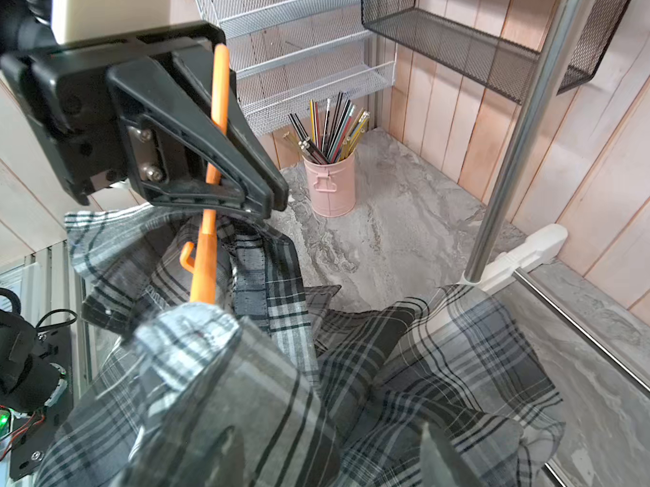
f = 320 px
> Can you tell me the distance from the gripper's fingers to the clothes rail near (x=568, y=28)? Report lengths in cm. No need to be exact. Return JSON.
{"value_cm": 31}
